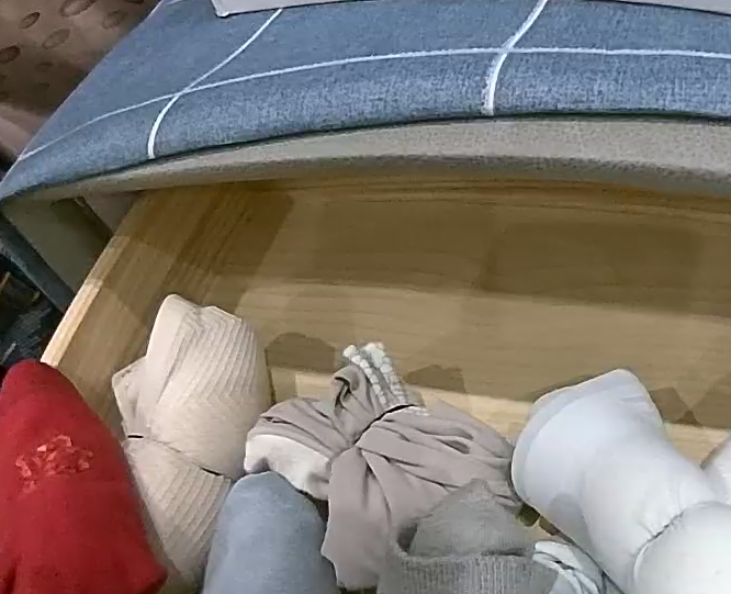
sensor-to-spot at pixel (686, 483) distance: 6.8 in.
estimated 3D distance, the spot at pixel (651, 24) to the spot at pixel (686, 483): 5.7 in.
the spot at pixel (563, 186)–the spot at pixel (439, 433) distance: 6.4 in.
